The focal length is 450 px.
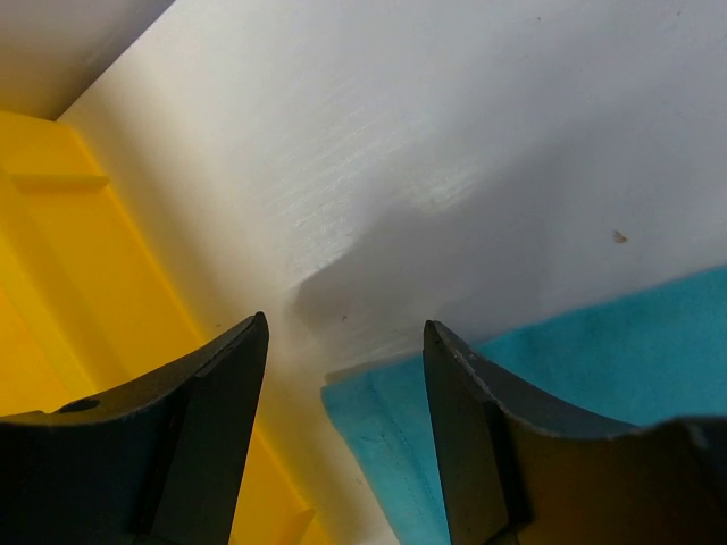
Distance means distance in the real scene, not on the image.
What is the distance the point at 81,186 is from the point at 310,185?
0.084 m

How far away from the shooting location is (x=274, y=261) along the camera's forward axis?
0.165 meters

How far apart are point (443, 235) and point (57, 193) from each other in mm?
131

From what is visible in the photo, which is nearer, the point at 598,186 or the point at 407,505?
the point at 598,186

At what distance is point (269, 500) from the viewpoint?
0.552 feet

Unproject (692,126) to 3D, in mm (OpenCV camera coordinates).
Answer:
(90, -41, 120)

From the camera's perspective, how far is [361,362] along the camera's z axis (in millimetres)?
164

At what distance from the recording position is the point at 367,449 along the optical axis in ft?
0.556

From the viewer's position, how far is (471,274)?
5.74 inches

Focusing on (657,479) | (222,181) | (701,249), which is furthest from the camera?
(222,181)

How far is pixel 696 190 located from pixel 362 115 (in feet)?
0.328

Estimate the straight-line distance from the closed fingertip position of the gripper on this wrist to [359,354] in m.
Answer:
0.019

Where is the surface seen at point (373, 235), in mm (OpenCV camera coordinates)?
(4, -14, 152)

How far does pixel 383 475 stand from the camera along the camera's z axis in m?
0.170

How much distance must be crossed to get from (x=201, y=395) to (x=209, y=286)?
0.092 metres

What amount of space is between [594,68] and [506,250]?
0.057 metres

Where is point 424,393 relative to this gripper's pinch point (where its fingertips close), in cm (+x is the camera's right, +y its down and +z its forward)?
(2.8, 2.4, 0.9)

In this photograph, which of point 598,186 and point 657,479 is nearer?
point 657,479

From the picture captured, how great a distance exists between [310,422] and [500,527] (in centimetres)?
11.5

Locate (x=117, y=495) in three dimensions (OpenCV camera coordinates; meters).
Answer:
(-0.035, 0.031, 0.063)

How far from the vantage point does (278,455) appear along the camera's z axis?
18.3 cm

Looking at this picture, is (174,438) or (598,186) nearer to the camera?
(174,438)

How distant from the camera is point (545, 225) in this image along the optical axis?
13.6 centimetres

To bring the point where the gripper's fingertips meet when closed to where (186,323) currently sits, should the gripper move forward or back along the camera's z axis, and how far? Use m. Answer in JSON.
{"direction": "forward", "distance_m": 0.027}

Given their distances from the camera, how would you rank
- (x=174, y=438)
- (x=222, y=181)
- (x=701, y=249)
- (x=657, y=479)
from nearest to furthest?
(x=657, y=479) → (x=174, y=438) → (x=701, y=249) → (x=222, y=181)

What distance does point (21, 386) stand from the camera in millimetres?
204

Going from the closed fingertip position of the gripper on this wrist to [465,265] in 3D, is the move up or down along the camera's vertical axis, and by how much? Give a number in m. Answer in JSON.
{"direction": "up", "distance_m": 0.021}
